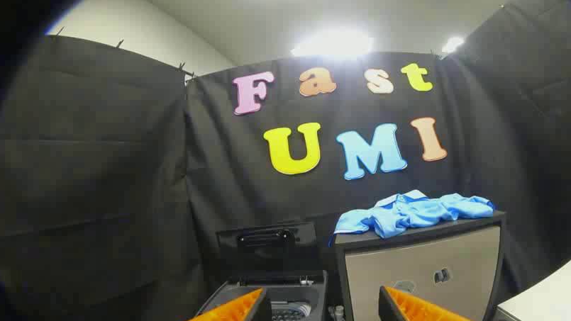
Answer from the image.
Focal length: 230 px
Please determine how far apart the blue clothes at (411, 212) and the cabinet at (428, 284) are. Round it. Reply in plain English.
The distance is about 19 cm.

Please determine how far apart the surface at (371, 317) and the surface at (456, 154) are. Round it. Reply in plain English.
The distance is about 123 cm.

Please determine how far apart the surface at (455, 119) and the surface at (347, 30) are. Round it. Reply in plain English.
The distance is about 190 cm.

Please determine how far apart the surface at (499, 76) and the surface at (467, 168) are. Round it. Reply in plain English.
The distance is about 71 cm.

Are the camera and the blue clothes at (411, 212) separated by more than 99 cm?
No

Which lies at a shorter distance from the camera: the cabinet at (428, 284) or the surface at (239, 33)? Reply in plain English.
The cabinet at (428, 284) is nearer the lens.

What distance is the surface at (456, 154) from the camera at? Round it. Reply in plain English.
It's roughly 113 cm from the lens.

